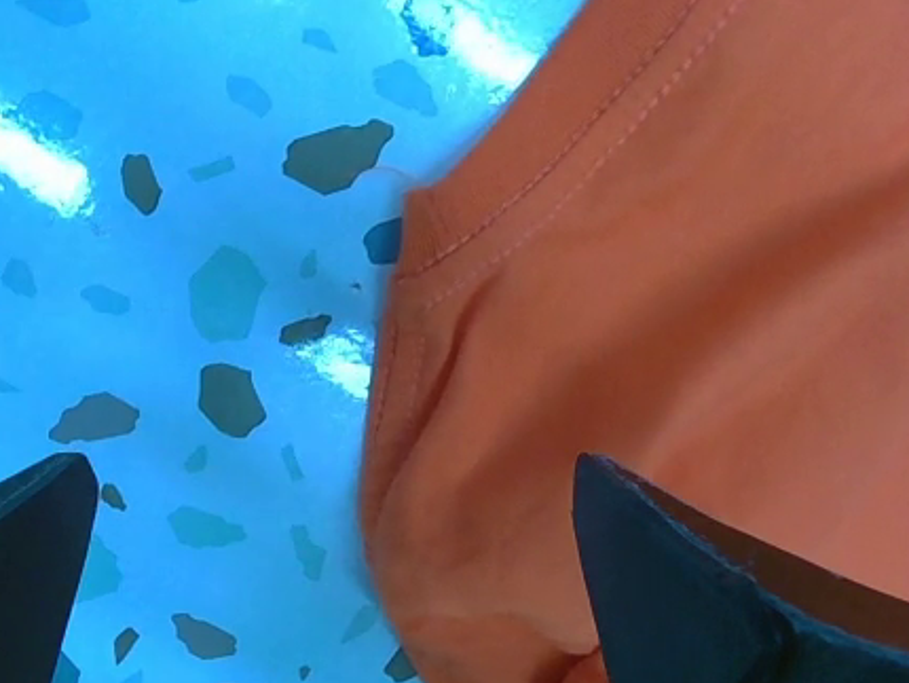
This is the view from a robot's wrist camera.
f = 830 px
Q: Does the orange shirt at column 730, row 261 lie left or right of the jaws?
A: right
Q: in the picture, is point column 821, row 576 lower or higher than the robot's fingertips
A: lower
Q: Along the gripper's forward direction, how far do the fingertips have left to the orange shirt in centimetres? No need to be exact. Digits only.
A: 8
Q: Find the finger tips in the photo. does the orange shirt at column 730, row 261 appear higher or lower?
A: higher
